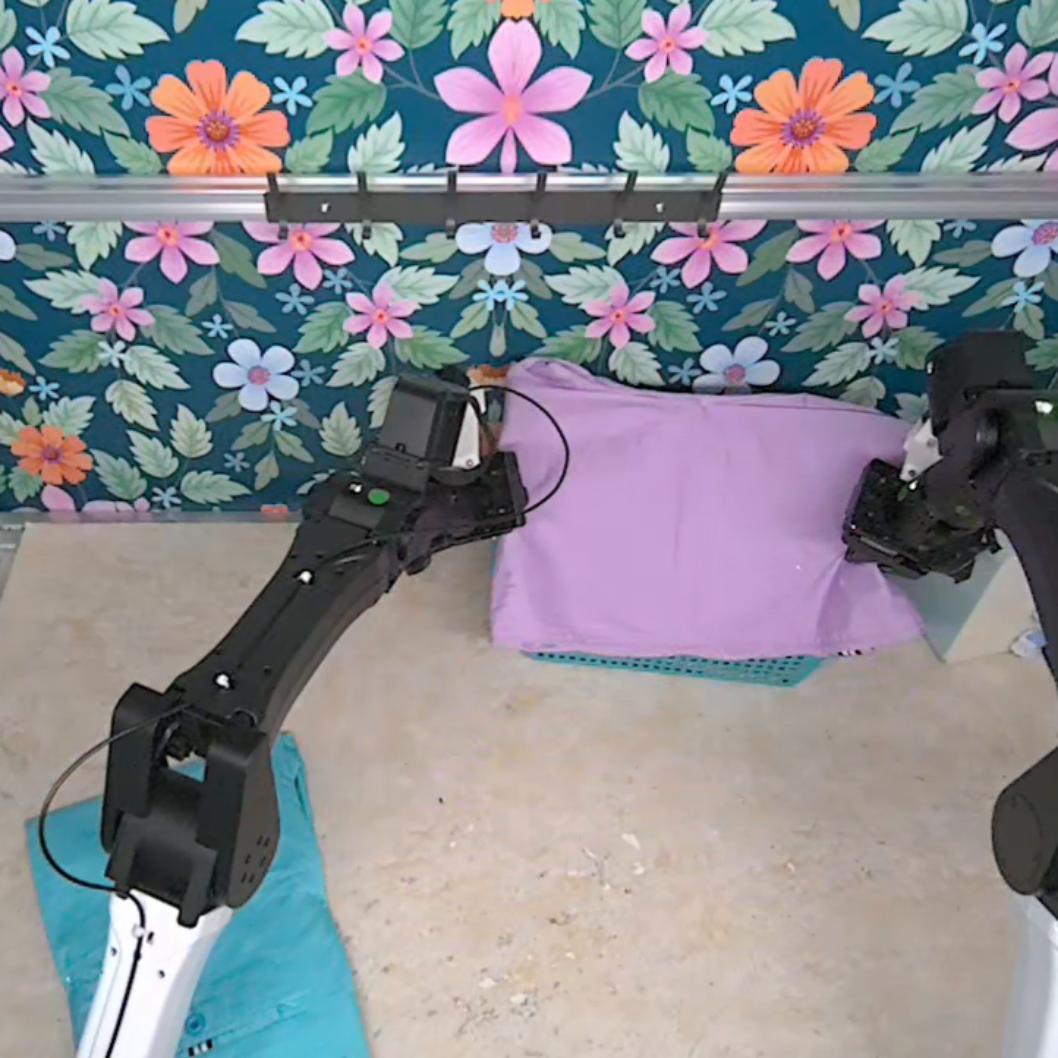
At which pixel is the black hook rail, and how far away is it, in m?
(364, 205), 0.943 m
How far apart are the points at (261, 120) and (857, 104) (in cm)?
50.6
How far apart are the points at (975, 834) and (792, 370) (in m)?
0.492
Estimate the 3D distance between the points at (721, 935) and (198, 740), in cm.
51.6
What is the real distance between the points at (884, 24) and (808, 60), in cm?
6.0
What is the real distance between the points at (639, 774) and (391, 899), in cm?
26.4
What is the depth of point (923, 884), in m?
0.950
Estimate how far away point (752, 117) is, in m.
0.912
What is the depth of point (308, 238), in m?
1.005
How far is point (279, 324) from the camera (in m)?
1.077
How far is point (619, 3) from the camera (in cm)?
84.3
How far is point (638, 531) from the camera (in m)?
0.971
